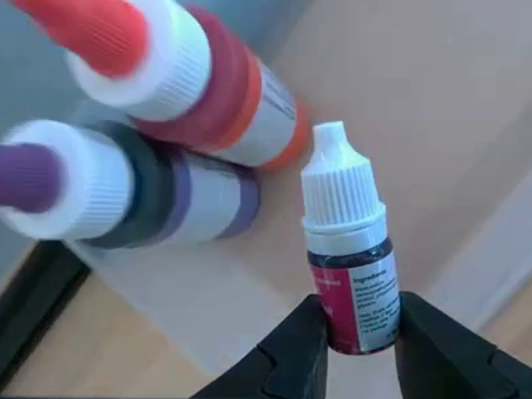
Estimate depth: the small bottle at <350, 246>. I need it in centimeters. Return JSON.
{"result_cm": 8}
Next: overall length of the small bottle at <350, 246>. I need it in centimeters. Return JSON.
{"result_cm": 5}
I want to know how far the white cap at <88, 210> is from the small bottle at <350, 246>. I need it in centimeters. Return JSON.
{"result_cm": 7}
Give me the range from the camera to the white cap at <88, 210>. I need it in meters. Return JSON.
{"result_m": 0.11}
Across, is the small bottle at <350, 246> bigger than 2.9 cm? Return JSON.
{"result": false}
